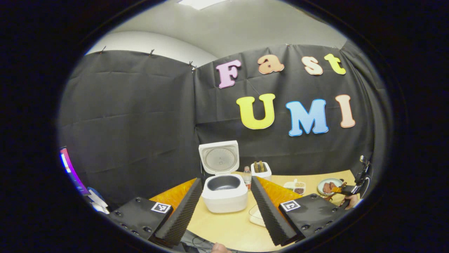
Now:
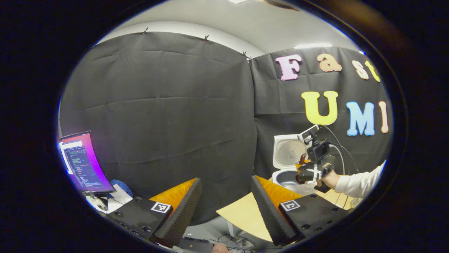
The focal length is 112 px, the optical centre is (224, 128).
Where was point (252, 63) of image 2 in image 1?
[196, 72]
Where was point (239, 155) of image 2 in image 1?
[183, 163]
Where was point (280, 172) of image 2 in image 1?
[213, 177]
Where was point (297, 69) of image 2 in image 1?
[235, 75]
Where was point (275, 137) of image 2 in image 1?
[200, 146]
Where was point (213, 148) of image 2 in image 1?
[155, 158]
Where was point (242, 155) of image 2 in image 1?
[186, 162]
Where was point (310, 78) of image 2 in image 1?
[247, 83]
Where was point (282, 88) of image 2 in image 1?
[219, 95]
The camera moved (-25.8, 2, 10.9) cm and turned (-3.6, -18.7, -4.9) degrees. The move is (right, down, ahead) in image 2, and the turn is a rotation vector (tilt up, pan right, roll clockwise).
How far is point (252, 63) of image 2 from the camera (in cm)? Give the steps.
Match in image 1: (196, 72)
Lens distortion: too large to triangulate
Estimated depth ≈ 129.3 cm
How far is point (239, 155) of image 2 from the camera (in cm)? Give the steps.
Match in image 1: (183, 163)
Lens distortion: too large to triangulate
Estimated depth ≈ 112.1 cm
